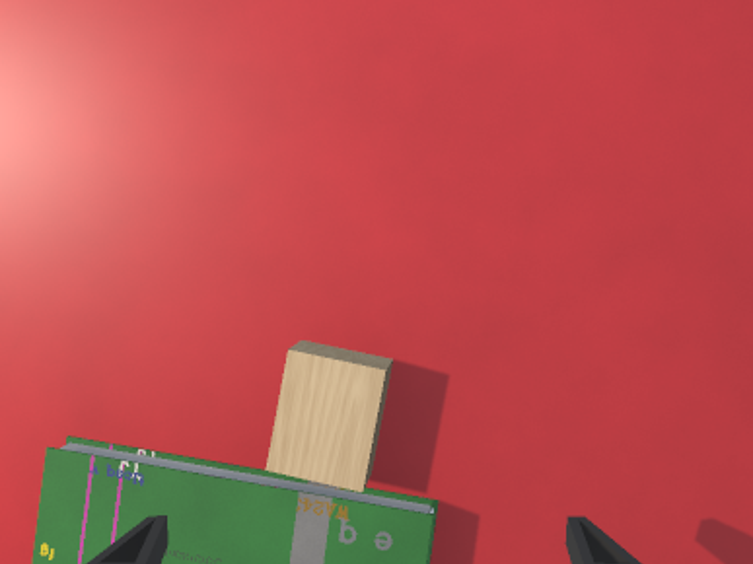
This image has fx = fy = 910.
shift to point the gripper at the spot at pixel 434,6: right by 2.0 centimetres; up by 10.2 centimetres
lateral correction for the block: left
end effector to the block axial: 10.3 centimetres
